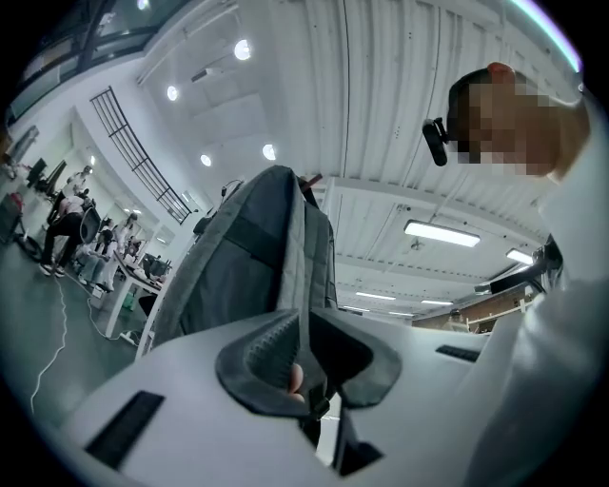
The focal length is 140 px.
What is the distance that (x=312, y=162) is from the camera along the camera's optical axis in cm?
151.6

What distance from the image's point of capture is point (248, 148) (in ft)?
6.741

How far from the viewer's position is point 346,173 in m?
1.527

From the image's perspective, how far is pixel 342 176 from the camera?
1574 millimetres

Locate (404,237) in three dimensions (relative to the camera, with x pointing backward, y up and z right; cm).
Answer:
(-206.5, 8.4, 164.7)

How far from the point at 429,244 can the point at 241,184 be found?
9.381ft

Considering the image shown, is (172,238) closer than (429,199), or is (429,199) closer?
(429,199)

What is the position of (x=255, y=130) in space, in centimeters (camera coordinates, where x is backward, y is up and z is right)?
(-176.8, 167.3, -72.4)

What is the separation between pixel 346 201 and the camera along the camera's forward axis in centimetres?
185.9

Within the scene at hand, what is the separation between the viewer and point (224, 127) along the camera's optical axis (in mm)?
1785

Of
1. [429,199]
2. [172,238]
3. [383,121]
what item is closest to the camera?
[383,121]

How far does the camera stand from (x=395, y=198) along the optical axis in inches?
55.64

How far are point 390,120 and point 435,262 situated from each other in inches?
110.81

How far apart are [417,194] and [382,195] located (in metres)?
0.435

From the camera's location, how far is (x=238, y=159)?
2269 millimetres

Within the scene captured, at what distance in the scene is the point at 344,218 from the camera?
2.137 m

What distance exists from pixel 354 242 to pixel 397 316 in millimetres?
3813

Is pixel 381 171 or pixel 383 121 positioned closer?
pixel 383 121

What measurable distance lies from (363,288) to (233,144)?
4.684 metres

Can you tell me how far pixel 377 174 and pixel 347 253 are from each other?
1810 millimetres

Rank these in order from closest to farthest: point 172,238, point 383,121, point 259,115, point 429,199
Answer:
point 383,121 → point 429,199 → point 259,115 → point 172,238

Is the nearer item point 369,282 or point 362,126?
point 362,126

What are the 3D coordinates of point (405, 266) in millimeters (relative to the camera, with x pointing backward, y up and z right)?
(-2751, -538, 2238)
